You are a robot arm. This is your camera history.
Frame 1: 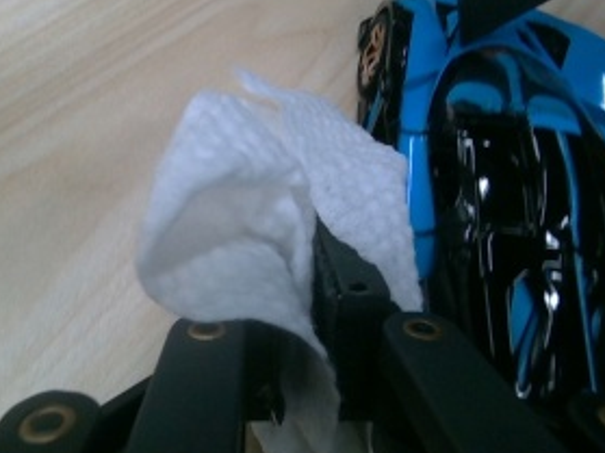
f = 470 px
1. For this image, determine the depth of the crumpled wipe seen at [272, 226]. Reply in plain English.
From the viewpoint of this photo, the crumpled wipe seen at [272, 226] is 3.3 inches away.
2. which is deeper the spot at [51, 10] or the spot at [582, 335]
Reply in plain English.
Of the spot at [51, 10] and the spot at [582, 335], the more remote from the camera is the spot at [51, 10].
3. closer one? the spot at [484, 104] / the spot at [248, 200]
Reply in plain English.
Between the spot at [248, 200] and the spot at [484, 104], the nearer to the camera turns out to be the spot at [248, 200].
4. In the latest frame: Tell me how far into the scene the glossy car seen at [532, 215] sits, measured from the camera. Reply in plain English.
In camera coordinates, the glossy car seen at [532, 215] has a depth of 3.9 inches.
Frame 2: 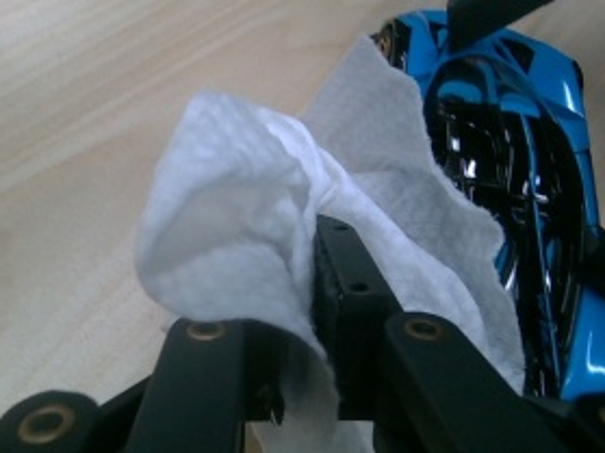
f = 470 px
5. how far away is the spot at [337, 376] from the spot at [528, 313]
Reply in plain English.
The actual distance between the spot at [528, 313] and the spot at [337, 376] is close to 2.7 inches.
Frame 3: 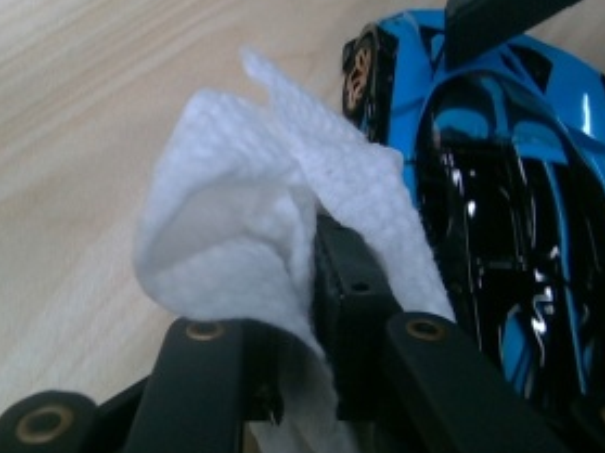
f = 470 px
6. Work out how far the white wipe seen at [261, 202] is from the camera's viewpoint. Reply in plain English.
From the viewpoint of this photo, the white wipe seen at [261, 202] is 3.3 inches away.
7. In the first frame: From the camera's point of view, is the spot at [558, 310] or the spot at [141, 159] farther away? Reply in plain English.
For the spot at [141, 159] versus the spot at [558, 310], the deeper object is the spot at [141, 159].
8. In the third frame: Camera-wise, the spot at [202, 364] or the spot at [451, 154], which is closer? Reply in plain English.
Between the spot at [202, 364] and the spot at [451, 154], the lens is nearest to the spot at [202, 364].
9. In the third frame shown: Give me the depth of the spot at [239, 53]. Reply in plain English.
The spot at [239, 53] sits 5.4 inches from the camera.
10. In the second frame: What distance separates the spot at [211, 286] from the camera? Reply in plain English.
Seen from the camera, the spot at [211, 286] lies at a depth of 2.8 inches.
